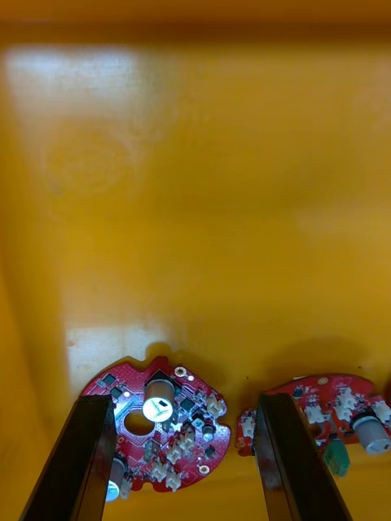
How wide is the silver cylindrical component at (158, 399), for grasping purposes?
15 millimetres
